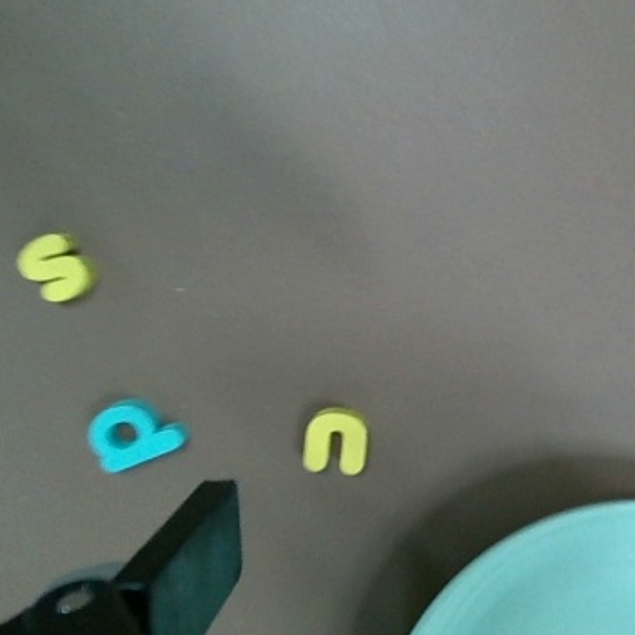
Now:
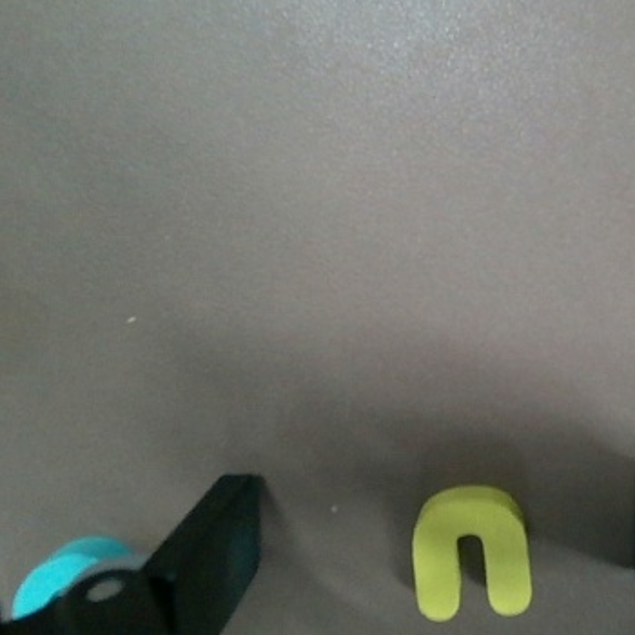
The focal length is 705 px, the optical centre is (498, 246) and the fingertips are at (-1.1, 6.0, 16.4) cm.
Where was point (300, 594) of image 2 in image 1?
[239, 455]
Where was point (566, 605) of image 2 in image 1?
[381, 475]
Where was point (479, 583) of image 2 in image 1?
[337, 457]
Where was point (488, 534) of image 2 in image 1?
[347, 432]
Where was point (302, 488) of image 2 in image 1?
[252, 397]
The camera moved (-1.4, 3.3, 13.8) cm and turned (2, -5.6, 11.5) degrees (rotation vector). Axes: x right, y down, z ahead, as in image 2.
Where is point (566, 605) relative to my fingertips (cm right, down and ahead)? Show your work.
In image 1: (381, 475)
Lens distortion: small
Corrected for the turn = (381, 475) rotated by (-2, 5.6, -11.5) degrees = (500, 512)
Parallax in y = 512 - 605 = -93 px
Pixels from centre = 512 - 246 = 266 px
Depth = (focal length * move down - pixels from centre * move ahead) / parallax = (705 * 3.3 - 266 * 13.8) / (-93) = (2326.5 - 3670.8) / (-93) = -1344.3 / (-93) = 14.5 cm
Right of the camera = (x - centre x) * depth / focal length = (566 - 498) * 14.5 / 705 = 1.4 cm
Down from the camera = (y - centre y) * depth / focal length = (605 - 246) * 14.5 / 705 = 7.4 cm
Offset = (right, down, depth) - fingertips = (1.4, 7.4, 14.5) - (-1.1, 6.0, 16.4) = (2.5, 1.4, -1.9) cm
Between the fingers? maybe
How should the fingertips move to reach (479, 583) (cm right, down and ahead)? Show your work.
In image 1: (337, 457)
Lens distortion: small
Corrected for the turn = (337, 457) rotated by (-2, 5.6, -11.5) degrees = (454, 502)
Parallax in y = 502 - 583 = -81 px
Pixels from centre = 502 - 246 = 256 px
Depth = (focal length * move down - pixels from centre * move ahead) / parallax = (705 * 3.3 - 256 * 13.8) / (-81) = (2326.5 - 3532.8) / (-81) = -1206.3 / (-81) = 14.9 cm
Right of the camera = (x - centre x) * depth / focal length = (479 - 498) * 14.9 / 705 = -0.4 cm
Down from the camera = (y - centre y) * depth / focal length = (583 - 246) * 14.9 / 705 = 7.1 cm
Offset = (right, down, depth) - fingertips = (-0.4, 7.1, 14.9) - (-1.1, 6.0, 16.4) = (0.7, 1.1, -1.5) cm
Between the fingers? yes
